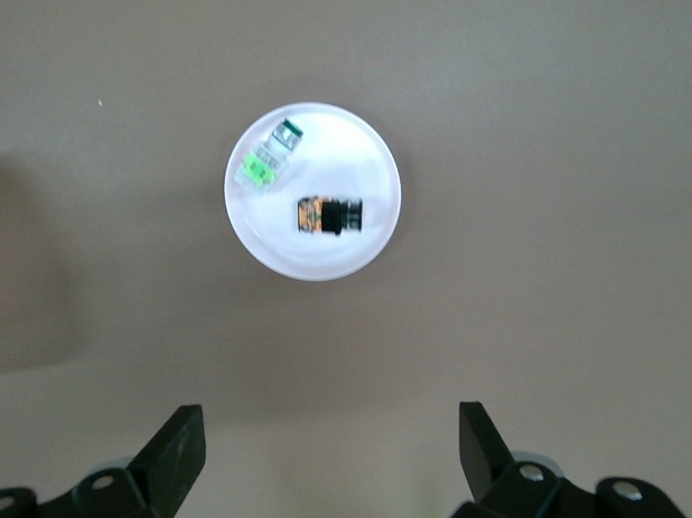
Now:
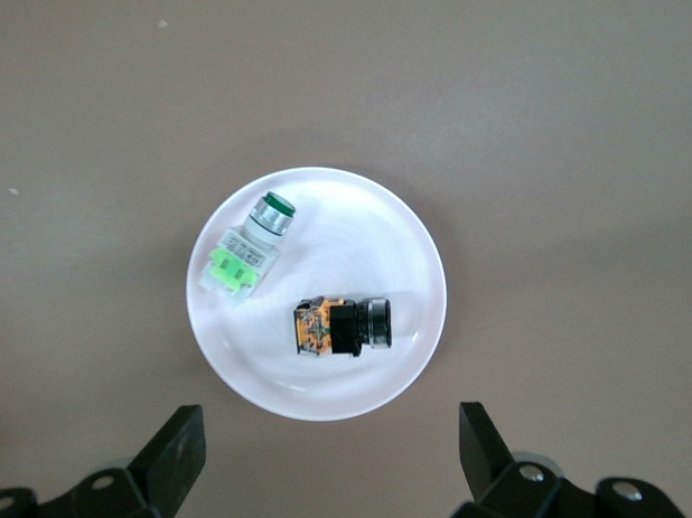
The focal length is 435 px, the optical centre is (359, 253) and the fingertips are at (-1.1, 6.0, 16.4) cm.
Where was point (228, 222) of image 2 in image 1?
[257, 137]
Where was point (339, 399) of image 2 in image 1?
[324, 266]
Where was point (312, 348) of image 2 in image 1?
[308, 228]
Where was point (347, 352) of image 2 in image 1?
[331, 232]
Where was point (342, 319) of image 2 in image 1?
[330, 211]
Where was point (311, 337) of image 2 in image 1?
[308, 220]
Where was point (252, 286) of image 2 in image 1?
[270, 183]
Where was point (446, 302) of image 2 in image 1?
[400, 205]
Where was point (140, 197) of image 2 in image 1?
[192, 115]
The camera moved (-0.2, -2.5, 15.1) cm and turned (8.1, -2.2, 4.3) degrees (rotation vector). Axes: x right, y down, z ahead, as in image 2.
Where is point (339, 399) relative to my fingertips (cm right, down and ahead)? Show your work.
Same point in image 1: (324, 266)
Lens distortion: small
With the camera's turn undone = (324, 266) rotated by (-8.1, 2.2, -4.3) degrees = (344, 330)
Disparity in y = 330 − 399 = -69 px
Pixels from centre = 330 − 253 = 77 px
Depth = (focal length × move down − pixels from centre × move ahead) ÷ disparity = (435 × (-2.5) − 77 × 15.1) ÷ (-69) = (-1087.5 − 1162.7) ÷ (-69) = -2250.2 ÷ (-69) = 32.6 cm
Right of the camera ≈ -1.5 cm
Down from the camera ≈ 11.1 cm
From the fingertips = (right, down, depth) − fingertips = (-1.5, 11.1, 32.6) − (-1.1, 6.0, 16.4) = (-0.4, 5.1, 16.2) cm
Between the fingers? no
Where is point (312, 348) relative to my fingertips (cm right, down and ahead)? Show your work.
Same point in image 1: (308, 228)
Lens distortion: small
With the camera's turn undone = (308, 228) rotated by (-8.1, 2.2, -4.3) degrees = (325, 293)
Disparity in y = 293 − 348 = -55 px
Pixels from centre = 293 − 253 = 40 px
Depth = (focal length × move down − pixels from centre × move ahead) ÷ disparity = (435 × (-2.5) − 40 × 15.1) ÷ (-55) = (-1087.5 − 604) ÷ (-55) = -1691.5 ÷ (-55) = 30.8 cm
Right of the camera = (x − centre x) × depth ÷ focal length = (312 − 359) × 30.8 ÷ 435 = -3.3 cm
Down from the camera = (y − centre y) × depth ÷ focal length = (348 − 253) × 30.8 ÷ 435 = 6.7 cm
From the fingertips = (right, down, depth) − fingertips = (-3.3, 6.7, 30.8) − (-1.1, 6.0, 16.4) = (-2.2, 0.7, 14.4) cm
Between the fingers? no
